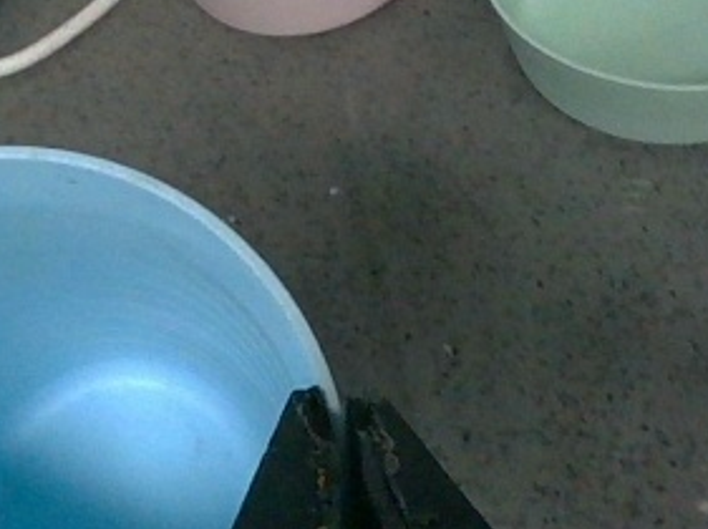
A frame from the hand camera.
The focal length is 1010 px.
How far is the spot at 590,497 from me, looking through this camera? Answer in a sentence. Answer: The z-distance from the camera to the spot at 590,497 is 279 mm.
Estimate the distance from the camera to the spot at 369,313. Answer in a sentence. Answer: From the lens, the spot at 369,313 is about 313 mm away.
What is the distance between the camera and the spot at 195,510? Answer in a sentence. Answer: The spot at 195,510 lies at roughly 160 mm from the camera.
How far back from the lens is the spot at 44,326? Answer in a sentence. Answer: The distance from the camera to the spot at 44,326 is 149 mm.
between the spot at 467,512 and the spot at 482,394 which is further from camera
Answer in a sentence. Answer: Of the two, the spot at 467,512 and the spot at 482,394, the farther is the spot at 482,394.
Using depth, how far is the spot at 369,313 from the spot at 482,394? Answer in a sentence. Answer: Measured point to point, the spot at 369,313 and the spot at 482,394 are 42 mm apart.
